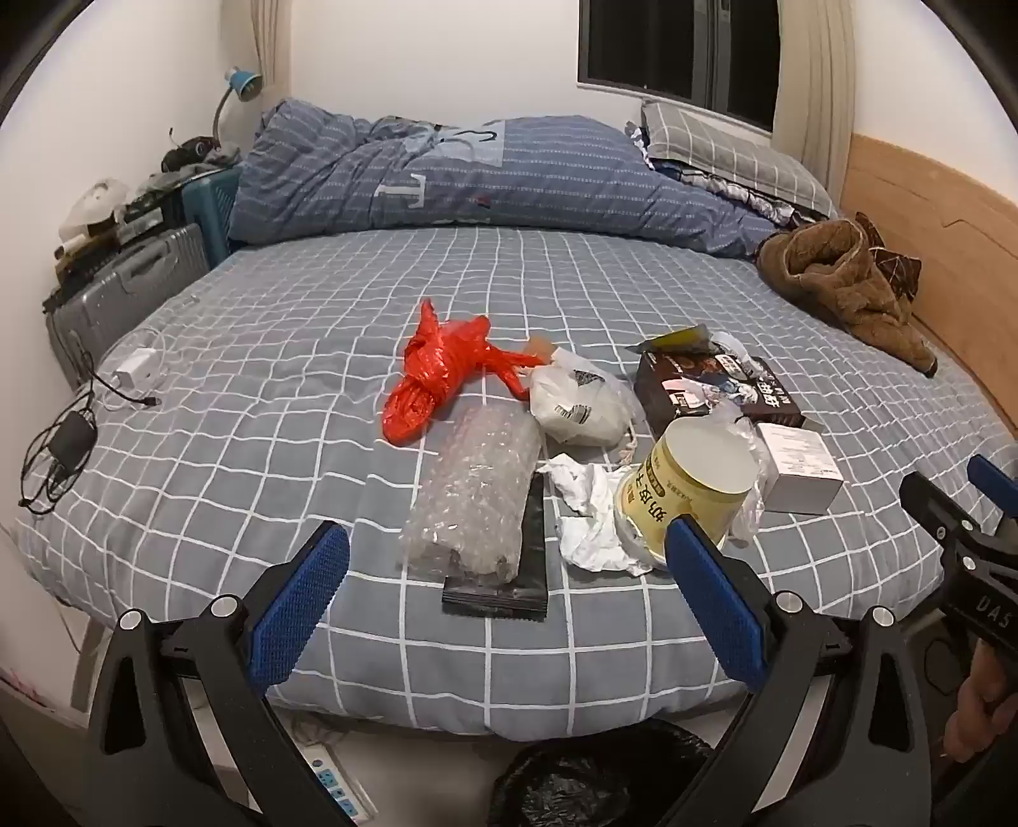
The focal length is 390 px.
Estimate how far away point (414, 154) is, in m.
0.794
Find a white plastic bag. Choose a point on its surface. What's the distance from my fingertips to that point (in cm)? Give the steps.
Where the fingertips would meet: pixel (504, 520), depth ≈ 13.1 cm
White plastic bag: pixel (575, 401), depth ≈ 28.8 cm
Forward = object depth - fingertip depth = 28.8 - 13.1 = 15.7 cm
Right of the fingertips ≈ 5.2 cm
Down from the fingertips ≈ -4.7 cm
Total distance = √(forward² + right² + down²) = √(15.7² + 5.2² + (-4.7)²) = 17.2 cm
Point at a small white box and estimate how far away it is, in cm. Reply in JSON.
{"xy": [798, 468], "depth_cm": 23.6}
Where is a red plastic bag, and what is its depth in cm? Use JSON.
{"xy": [439, 369], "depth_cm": 30.6}
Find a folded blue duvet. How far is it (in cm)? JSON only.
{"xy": [483, 179], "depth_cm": 78.3}
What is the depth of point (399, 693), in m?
0.183
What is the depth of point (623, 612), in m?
0.206
